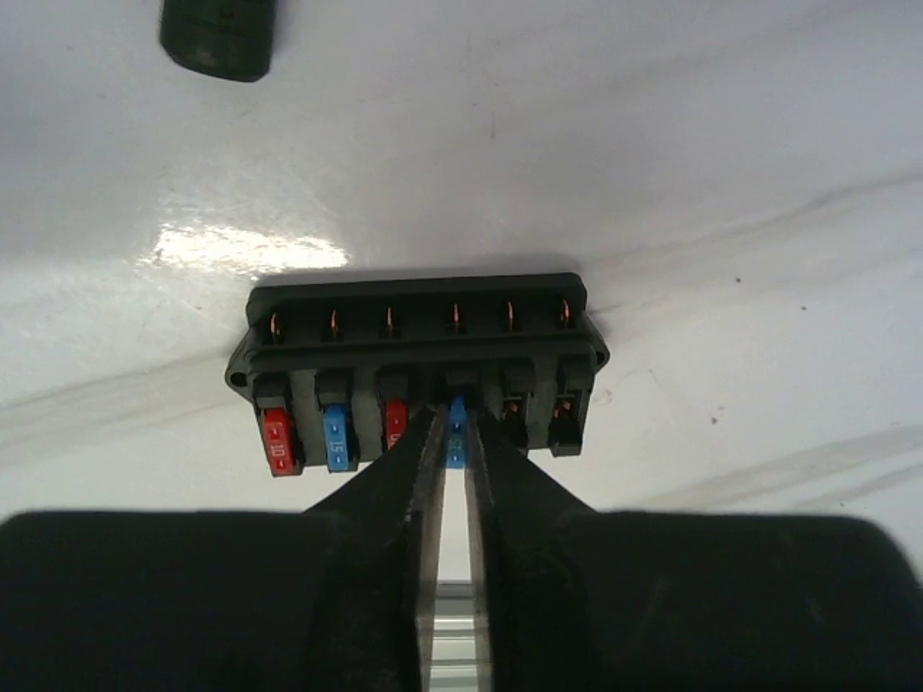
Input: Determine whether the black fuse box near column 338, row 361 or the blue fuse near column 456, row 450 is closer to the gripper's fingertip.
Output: blue fuse
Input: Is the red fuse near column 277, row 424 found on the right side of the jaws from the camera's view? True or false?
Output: false
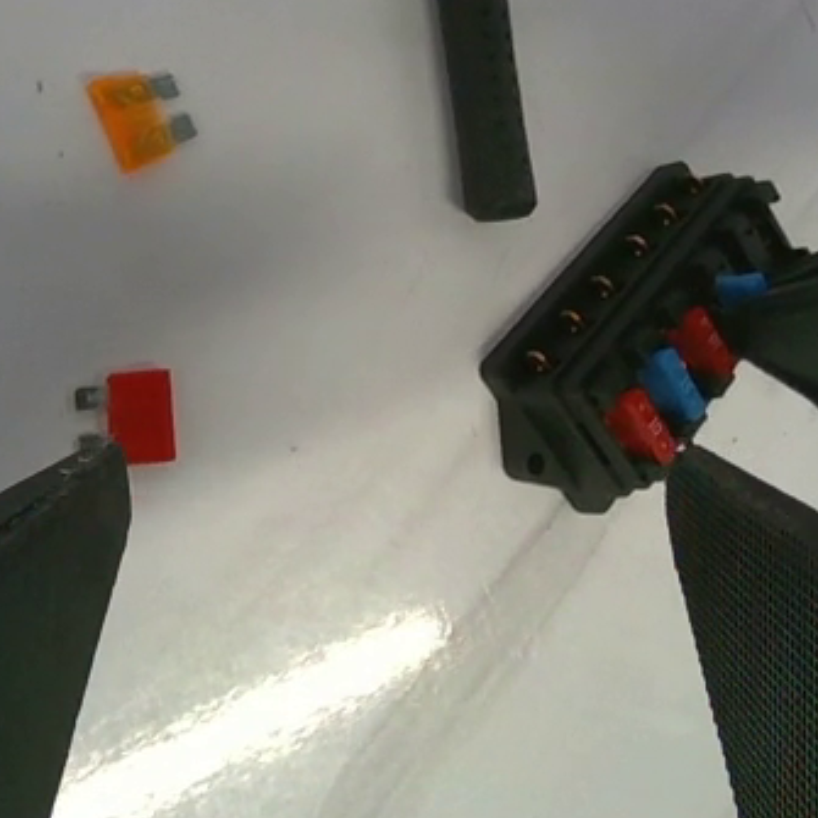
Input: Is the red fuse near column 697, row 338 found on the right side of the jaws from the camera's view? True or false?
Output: true
